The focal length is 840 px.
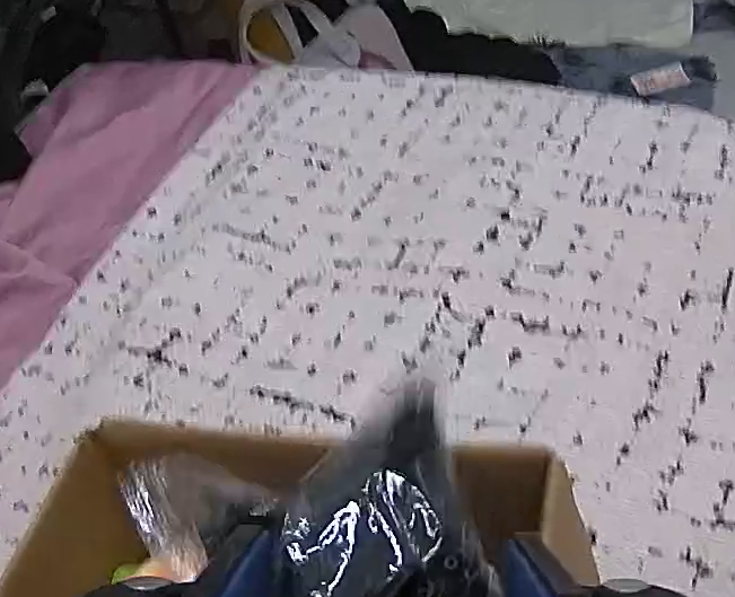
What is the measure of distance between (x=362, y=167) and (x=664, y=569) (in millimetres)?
323

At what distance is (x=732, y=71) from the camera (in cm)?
134.1

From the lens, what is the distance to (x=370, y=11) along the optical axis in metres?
1.149

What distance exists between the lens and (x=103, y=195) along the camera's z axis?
0.583 meters

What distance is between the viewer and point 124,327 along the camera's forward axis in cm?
44.7

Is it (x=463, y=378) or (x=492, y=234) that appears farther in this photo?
(x=492, y=234)

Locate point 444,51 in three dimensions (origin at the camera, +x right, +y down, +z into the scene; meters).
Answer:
(0.124, -0.406, 1.340)

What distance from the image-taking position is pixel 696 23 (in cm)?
148.7

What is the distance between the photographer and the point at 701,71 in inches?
53.11

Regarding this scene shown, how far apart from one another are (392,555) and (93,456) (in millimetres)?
161

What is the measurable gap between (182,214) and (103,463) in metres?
0.295

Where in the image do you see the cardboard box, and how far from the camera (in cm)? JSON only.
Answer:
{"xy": [92, 505], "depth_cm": 25.8}

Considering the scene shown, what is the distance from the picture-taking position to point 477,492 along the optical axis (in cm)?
22.4

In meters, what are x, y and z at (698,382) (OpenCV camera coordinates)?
(0.142, 0.035, 0.343)

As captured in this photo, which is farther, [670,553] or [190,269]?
[190,269]

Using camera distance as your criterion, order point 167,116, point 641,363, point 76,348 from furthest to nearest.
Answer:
point 167,116 > point 76,348 > point 641,363

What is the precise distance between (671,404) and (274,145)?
12.92 inches

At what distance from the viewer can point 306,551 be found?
13.1 cm
